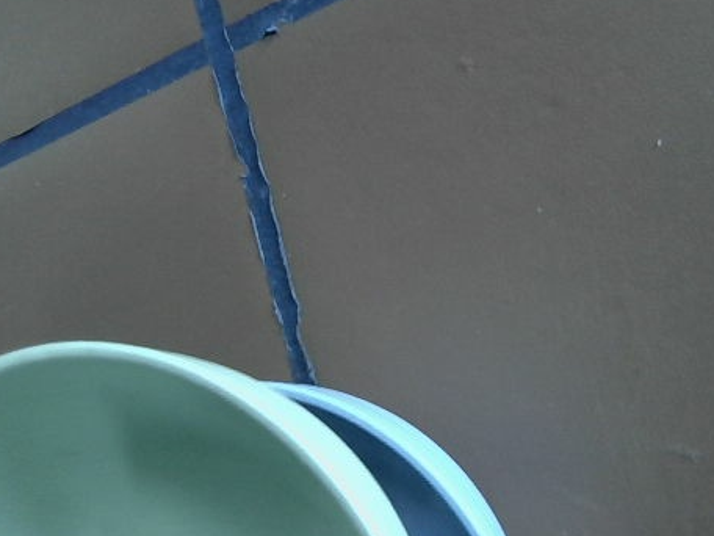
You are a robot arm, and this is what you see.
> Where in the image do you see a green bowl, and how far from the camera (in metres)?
(94, 516), 0.194 meters
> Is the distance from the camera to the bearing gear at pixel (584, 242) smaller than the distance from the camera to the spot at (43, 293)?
can't see any bearing gear
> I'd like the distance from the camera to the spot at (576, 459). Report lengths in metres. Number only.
0.208
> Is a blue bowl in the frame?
yes
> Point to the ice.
can't see any ice
